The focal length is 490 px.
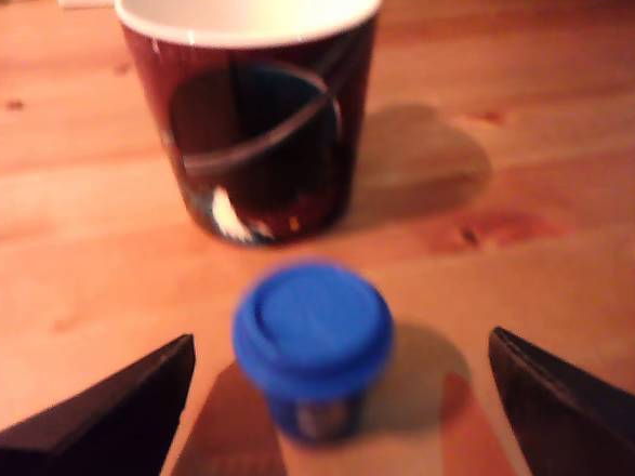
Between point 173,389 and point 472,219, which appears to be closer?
point 173,389

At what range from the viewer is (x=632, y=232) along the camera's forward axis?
0.191 meters

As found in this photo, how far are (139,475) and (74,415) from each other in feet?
0.077

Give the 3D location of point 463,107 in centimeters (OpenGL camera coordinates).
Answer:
(7.8, 7.0, -26.4)

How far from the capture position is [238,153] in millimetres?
151

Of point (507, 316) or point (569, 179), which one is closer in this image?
point (507, 316)

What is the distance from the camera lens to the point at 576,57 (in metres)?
0.311

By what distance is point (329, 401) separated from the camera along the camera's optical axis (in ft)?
0.337

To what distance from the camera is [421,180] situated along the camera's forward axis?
21.6 cm

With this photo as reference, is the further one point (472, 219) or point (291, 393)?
point (472, 219)

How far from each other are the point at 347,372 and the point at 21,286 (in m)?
0.129

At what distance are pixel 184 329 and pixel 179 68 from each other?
0.079 meters

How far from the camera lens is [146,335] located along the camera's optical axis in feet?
0.507

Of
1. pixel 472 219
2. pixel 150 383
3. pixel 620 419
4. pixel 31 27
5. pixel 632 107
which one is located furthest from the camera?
pixel 31 27

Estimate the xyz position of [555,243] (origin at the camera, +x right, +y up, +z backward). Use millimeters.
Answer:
(89, -2, -186)

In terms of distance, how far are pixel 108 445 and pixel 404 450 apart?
73mm

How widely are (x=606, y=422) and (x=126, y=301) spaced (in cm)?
13.9

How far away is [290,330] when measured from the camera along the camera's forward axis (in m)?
0.104

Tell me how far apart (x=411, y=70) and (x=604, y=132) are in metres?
0.111

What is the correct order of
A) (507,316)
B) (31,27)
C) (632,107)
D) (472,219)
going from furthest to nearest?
(31,27) → (632,107) → (472,219) → (507,316)

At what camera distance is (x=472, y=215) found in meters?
0.198

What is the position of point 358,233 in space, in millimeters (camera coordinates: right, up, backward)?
(16, 2, -190)

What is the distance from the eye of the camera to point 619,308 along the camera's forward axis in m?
0.164
